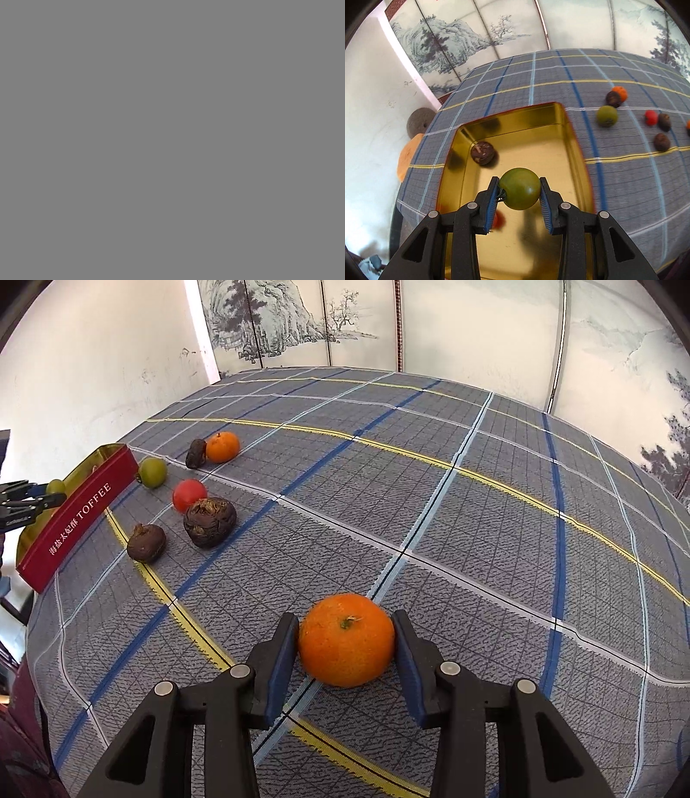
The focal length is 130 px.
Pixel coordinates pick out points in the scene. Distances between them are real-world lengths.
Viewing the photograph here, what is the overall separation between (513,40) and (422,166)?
3.281 feet

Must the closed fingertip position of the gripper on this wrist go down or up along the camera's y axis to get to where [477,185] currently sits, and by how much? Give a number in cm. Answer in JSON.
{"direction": "down", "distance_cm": 2.6}

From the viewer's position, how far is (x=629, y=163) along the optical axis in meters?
0.14

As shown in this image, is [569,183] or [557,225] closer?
[557,225]

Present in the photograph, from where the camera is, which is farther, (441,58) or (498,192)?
(441,58)

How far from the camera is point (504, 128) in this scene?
0.22 meters

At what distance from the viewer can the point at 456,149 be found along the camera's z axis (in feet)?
0.65

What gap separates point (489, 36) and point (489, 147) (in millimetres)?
1094

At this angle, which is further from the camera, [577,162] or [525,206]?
[577,162]

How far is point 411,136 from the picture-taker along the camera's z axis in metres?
1.10

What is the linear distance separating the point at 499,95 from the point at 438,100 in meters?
1.55

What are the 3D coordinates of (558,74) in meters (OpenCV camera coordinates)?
(0.113, -0.199, 0.316)

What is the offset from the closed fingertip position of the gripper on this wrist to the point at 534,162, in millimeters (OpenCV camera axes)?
(24, -11, 57)

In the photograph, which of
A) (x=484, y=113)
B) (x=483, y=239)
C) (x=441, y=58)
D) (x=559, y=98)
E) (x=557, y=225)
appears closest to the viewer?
(x=557, y=225)

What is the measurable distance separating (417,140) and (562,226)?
0.89 metres

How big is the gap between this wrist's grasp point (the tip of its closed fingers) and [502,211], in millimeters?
62

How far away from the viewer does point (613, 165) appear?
0.15 meters

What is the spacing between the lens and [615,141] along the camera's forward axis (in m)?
0.16

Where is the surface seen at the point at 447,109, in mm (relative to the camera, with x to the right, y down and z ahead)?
(-226, -118, 376)

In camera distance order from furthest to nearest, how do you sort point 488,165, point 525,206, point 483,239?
point 488,165, point 483,239, point 525,206

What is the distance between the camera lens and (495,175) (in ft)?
0.64

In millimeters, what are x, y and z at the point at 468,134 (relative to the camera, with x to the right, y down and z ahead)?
(-87, -20, 222)

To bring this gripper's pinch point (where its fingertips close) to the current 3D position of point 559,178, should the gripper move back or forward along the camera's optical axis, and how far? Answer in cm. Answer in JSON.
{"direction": "forward", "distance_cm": 3.3}

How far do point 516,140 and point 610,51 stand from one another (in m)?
0.60

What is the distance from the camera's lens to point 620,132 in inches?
6.62

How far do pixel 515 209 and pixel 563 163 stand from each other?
10.0cm

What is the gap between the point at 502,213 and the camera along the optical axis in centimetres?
15.8
